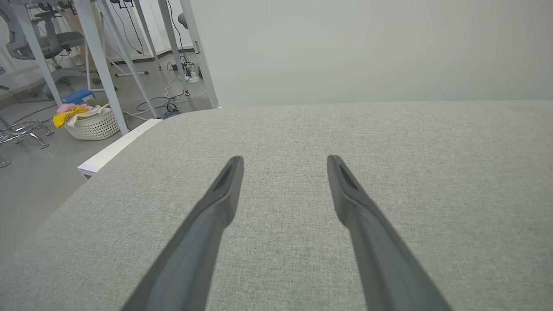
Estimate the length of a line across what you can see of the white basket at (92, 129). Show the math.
Physical size: about 13.3 cm
Edge pixels: (87, 116), (96, 139)
Size in pixels = sqrt((96 - 87)^2 + (139 - 116)^2) = 25 px
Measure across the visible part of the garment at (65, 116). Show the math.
Physical size: about 16.7 cm
Edge pixels: (54, 123), (82, 107)
Size in pixels = sqrt((82 - 54)^2 + (123 - 107)^2) = 32 px
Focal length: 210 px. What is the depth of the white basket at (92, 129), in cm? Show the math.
Depth = focal length * physical size / size in pixels = 210 * 13.3 / 25 = 111.7 cm
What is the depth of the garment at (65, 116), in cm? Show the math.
Depth = focal length * physical size / size in pixels = 210 * 16.7 / 32 = 109.6 cm
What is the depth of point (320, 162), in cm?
26.1
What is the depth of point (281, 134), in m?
0.32
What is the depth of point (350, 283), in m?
0.16
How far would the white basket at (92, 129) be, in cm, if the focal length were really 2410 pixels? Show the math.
Depth = focal length * physical size / size in pixels = 2410 * 13.3 / 25 = 1282.1 cm
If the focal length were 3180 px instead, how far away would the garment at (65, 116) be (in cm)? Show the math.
Depth = focal length * physical size / size in pixels = 3180 * 16.7 / 32 = 1659.6 cm
